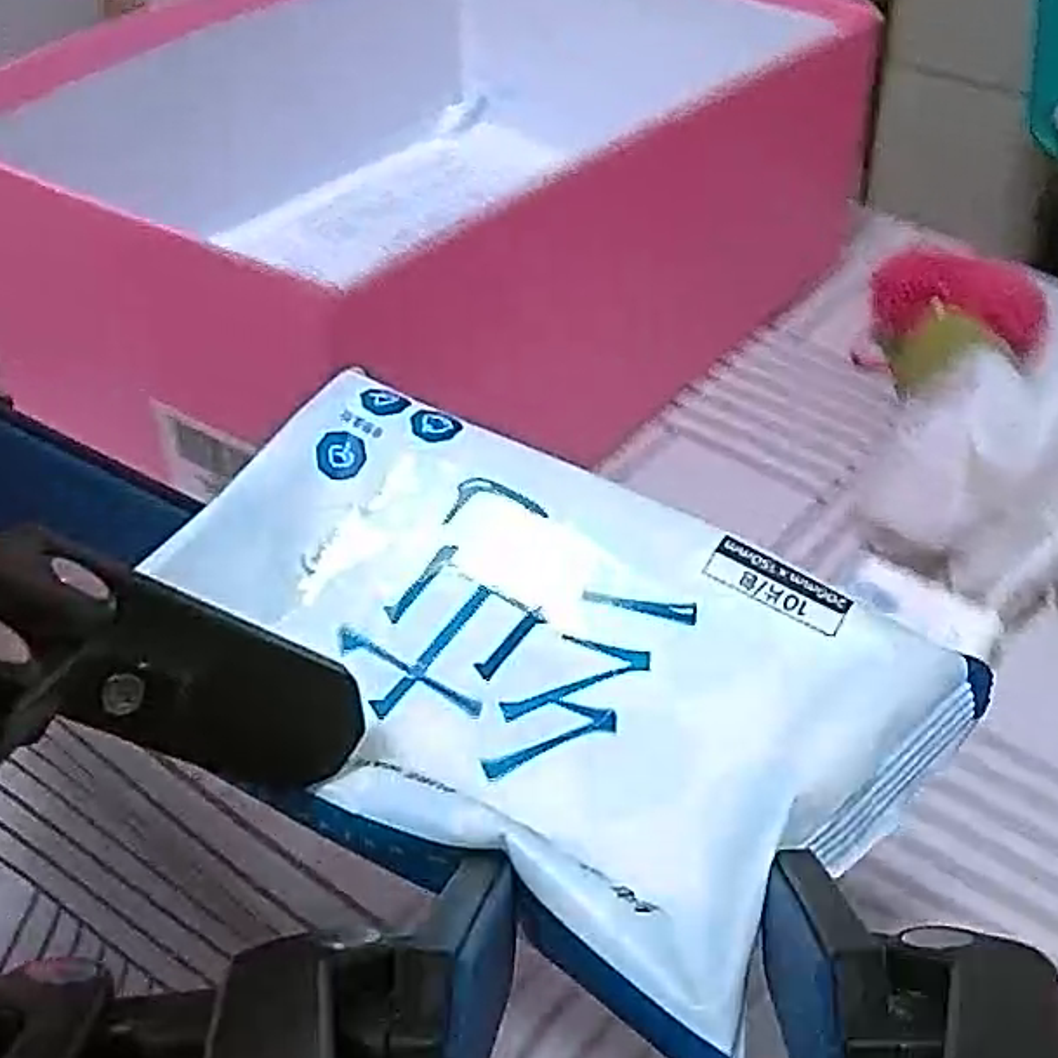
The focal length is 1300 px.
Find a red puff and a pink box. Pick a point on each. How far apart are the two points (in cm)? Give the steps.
Red puff: at (914, 280), depth ≈ 43.2 cm
Pink box: at (412, 91), depth ≈ 53.8 cm
Difference in the image plane ≈ 22.5 cm
Depth difference = 53.8 − 43.2 = 10.6 cm
Straight-line distance = √(difference in the image plane² + depth difference²) = √(22.5² + 10.6²) = 24.9 cm
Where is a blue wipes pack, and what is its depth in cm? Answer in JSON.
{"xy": [615, 695], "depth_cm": 16.4}
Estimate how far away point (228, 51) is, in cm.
43.7
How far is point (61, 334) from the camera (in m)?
0.33
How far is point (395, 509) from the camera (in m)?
0.19
